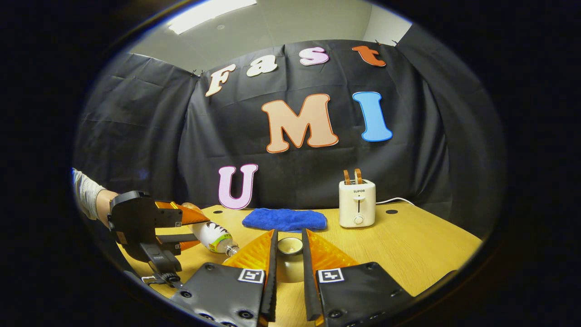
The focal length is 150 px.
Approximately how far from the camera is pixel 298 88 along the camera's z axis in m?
0.741

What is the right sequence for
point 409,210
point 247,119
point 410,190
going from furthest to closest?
point 247,119 > point 410,190 > point 409,210

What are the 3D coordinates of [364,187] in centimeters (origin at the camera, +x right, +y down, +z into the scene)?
(22.6, 7.2, 40.2)

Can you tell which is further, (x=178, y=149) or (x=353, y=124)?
(x=178, y=149)

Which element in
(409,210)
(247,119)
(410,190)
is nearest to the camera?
(409,210)

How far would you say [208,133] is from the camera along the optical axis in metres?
0.921

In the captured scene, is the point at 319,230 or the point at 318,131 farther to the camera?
the point at 318,131

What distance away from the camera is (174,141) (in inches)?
37.21

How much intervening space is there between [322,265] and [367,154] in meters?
0.671

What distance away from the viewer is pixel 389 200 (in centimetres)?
59.2

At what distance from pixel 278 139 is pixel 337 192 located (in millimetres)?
438

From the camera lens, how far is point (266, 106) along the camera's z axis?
0.779m

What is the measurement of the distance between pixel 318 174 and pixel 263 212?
0.337 m

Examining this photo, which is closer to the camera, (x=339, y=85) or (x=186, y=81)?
(x=339, y=85)

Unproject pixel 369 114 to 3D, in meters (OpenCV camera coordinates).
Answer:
(0.391, -0.298, 0.608)

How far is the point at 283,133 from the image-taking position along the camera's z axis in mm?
757

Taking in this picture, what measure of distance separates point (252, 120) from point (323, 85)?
1.597 ft

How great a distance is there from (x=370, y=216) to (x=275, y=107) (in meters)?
0.755

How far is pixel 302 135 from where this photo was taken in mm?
719

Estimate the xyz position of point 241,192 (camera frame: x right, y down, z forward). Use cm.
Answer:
(-30.2, 17.6, 82.9)

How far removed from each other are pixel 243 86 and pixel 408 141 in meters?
1.115

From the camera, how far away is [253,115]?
2.654 feet

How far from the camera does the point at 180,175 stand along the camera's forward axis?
101.5cm
